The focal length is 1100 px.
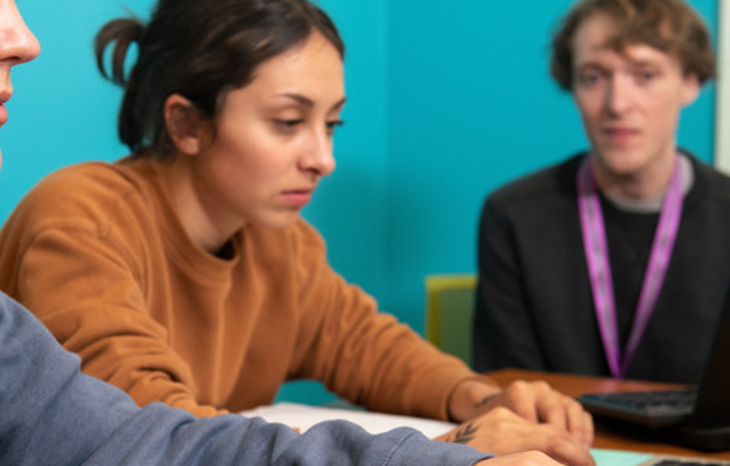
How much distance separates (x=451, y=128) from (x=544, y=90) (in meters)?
0.30

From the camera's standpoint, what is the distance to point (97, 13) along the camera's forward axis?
2.10 meters

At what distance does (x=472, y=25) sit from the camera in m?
3.14

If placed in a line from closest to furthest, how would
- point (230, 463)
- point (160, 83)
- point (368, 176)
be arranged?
point (230, 463)
point (160, 83)
point (368, 176)

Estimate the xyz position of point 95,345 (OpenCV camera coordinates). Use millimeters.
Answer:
(-302, 126, 1212)

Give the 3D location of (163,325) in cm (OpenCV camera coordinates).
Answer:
(-28, 13, 150)

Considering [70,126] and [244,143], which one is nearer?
[244,143]

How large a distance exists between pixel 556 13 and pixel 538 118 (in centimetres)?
28

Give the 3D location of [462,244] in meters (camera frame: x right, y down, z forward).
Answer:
(0.28, 0.03, 3.20)

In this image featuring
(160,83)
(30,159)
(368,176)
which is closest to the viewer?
(160,83)

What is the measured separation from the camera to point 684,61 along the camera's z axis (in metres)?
2.46

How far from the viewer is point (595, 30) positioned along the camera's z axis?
247cm

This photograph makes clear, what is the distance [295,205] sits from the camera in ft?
5.46

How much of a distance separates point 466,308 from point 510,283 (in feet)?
1.30

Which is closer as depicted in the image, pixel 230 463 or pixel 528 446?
pixel 230 463

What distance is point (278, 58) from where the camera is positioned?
63.2 inches

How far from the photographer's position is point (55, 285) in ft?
4.27

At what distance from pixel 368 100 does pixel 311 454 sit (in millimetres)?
2444

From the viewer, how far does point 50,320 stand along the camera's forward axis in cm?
125

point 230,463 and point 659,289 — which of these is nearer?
point 230,463

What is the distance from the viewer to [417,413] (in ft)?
5.34

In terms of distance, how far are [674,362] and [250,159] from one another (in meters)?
1.11

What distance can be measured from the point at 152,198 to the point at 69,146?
0.58m
